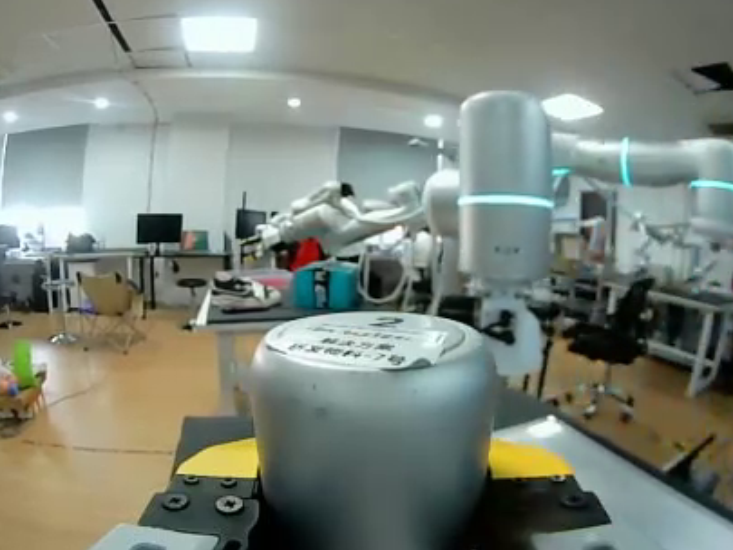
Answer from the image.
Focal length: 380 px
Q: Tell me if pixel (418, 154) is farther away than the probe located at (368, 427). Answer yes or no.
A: yes
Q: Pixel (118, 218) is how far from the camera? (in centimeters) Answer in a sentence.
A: Along the camera's viewing axis, pixel (118, 218) is 418.2 cm out.
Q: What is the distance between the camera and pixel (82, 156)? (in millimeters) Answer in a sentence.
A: Relative to the camera, pixel (82, 156) sits at a depth of 3846 mm.
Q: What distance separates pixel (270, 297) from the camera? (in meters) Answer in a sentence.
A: The z-distance from the camera to pixel (270, 297) is 1.544 m.
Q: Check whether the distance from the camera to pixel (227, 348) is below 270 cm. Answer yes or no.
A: yes
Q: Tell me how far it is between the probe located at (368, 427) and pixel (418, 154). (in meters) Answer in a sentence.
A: The actual distance between the probe located at (368, 427) and pixel (418, 154) is close to 5.622 m.
